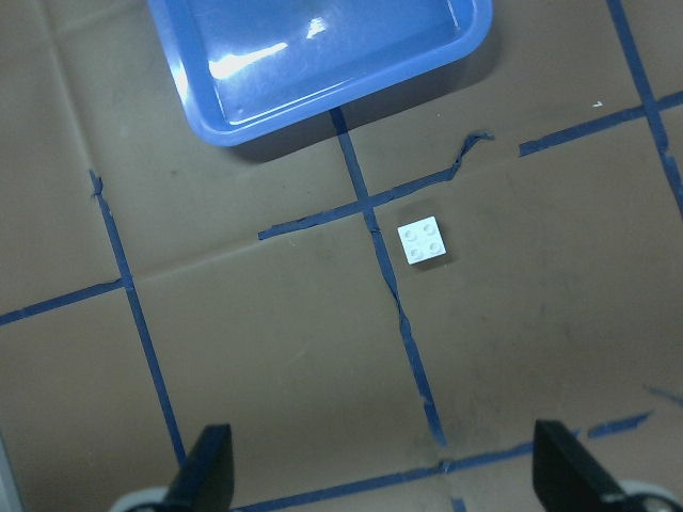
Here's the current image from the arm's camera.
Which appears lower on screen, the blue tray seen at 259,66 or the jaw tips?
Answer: the jaw tips
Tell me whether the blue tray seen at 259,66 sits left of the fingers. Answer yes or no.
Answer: yes
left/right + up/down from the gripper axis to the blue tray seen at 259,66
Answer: 8.9 centimeters left, 20.2 centimeters up
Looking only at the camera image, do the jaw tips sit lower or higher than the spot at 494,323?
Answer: lower
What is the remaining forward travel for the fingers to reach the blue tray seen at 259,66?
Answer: 30.4 centimeters
